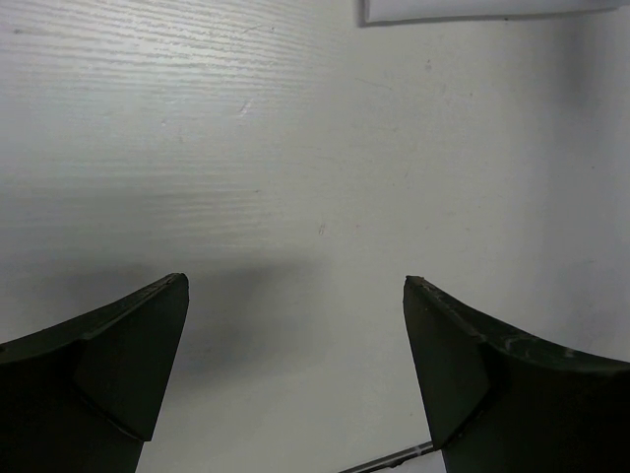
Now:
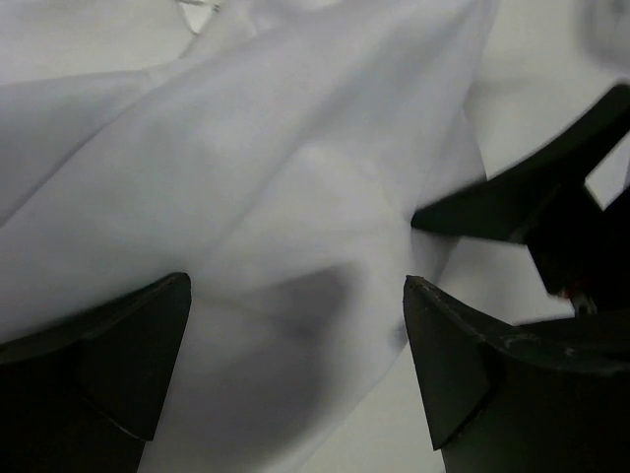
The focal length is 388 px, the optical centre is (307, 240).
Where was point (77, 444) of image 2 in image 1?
on the gripper
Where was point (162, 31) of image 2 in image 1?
out of view
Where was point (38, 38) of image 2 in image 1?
out of view
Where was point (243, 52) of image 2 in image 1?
out of view
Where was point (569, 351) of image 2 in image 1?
on the gripper
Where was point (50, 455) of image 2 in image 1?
on the gripper
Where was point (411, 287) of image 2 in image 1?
on the gripper
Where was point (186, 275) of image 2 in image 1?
on the gripper
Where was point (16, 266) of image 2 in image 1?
out of view
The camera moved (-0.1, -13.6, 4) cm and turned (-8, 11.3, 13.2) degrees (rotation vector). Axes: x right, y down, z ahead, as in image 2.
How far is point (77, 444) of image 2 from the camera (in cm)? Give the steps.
Same point in image 1: it moves with the camera, so can't triangulate
Depth by eye ~ 8.1 cm
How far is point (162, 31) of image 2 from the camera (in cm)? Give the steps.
Same point in image 1: out of view, so can't triangulate
Depth by eye ~ 12.8 cm
